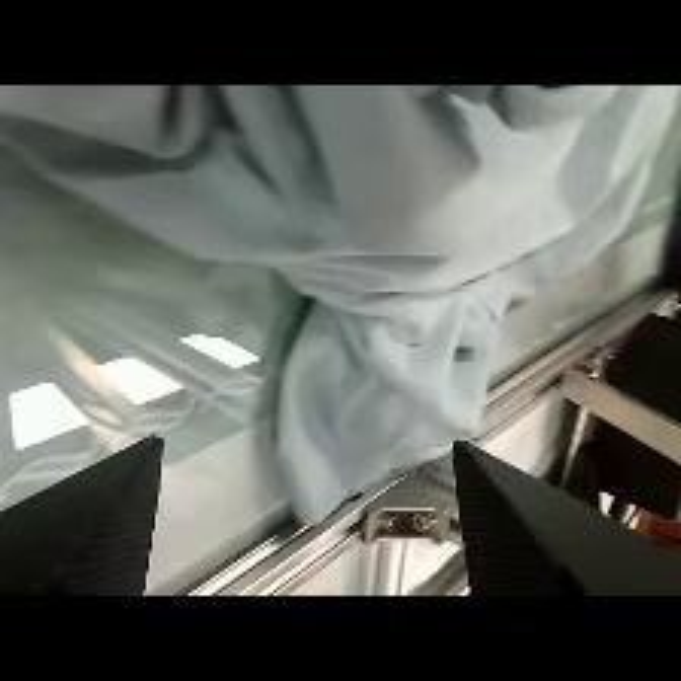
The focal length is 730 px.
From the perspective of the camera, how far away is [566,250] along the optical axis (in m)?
0.44

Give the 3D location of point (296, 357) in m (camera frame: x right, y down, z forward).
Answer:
(-0.008, 0.002, 0.265)

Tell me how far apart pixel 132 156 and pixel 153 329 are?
5.1cm

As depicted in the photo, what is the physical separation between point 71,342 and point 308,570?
16.6cm

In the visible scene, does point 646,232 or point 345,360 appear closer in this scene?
point 345,360

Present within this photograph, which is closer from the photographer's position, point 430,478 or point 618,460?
point 430,478

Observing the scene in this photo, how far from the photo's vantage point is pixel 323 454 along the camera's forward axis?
29.3 centimetres

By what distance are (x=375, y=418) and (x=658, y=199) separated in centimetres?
34.9

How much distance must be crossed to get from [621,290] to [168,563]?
41.3cm

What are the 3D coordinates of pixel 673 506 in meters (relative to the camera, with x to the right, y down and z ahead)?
(0.250, 0.108, 0.513)

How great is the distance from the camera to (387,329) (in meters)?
0.28

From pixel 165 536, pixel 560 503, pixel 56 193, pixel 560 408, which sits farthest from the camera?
pixel 560 408

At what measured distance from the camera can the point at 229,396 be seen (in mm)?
251

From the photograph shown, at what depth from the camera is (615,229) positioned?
1.587ft

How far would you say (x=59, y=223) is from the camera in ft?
0.61

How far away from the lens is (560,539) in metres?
0.09

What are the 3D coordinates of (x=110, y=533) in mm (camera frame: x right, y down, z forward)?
(-27, 23, 94)

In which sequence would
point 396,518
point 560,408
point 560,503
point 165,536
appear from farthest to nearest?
point 560,408
point 396,518
point 165,536
point 560,503

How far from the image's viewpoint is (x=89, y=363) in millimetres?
204

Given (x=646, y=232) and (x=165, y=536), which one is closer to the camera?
(x=165, y=536)

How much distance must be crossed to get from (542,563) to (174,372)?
160 millimetres

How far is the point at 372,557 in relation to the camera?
363 millimetres

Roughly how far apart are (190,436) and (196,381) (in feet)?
0.07
